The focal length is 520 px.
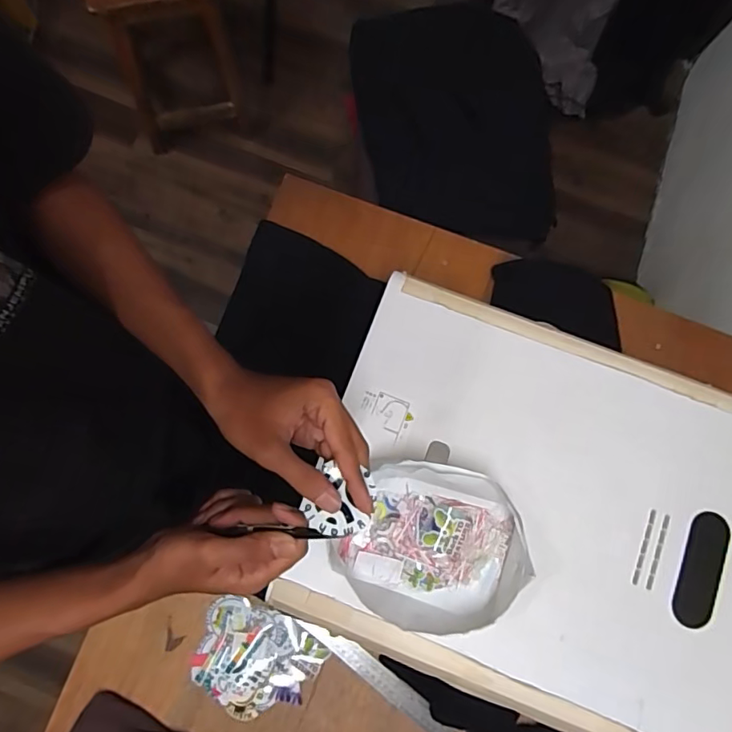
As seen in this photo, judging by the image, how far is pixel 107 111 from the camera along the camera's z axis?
161.3 centimetres

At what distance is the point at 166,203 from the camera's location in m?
1.637

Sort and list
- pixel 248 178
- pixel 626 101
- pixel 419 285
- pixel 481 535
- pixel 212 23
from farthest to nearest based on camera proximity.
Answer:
pixel 626 101
pixel 248 178
pixel 212 23
pixel 419 285
pixel 481 535

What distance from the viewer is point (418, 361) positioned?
0.598 metres

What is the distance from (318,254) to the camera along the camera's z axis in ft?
2.492

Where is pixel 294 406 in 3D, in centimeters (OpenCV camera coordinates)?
(-5.3, 3.0, 37.0)

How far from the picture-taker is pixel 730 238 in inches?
66.49

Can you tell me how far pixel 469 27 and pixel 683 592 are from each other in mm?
1048

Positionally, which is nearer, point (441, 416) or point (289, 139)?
point (441, 416)

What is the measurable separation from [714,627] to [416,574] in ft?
1.040

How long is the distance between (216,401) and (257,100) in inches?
63.94

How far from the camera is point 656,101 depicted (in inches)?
77.82

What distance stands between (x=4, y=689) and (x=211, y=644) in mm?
1118

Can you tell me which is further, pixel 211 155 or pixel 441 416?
pixel 211 155

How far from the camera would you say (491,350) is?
0.611 m

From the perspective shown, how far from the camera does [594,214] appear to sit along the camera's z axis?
1864 millimetres

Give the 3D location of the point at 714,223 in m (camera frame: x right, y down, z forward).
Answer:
(1.088, -0.443, 1.724)

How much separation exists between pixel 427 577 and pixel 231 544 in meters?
0.250

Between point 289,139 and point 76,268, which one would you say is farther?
point 289,139

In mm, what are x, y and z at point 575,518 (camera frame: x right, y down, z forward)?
(227, 168, 577)

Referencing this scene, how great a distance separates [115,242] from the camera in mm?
397

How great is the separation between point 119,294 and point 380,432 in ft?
0.995

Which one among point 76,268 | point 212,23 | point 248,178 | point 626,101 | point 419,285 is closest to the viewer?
point 76,268
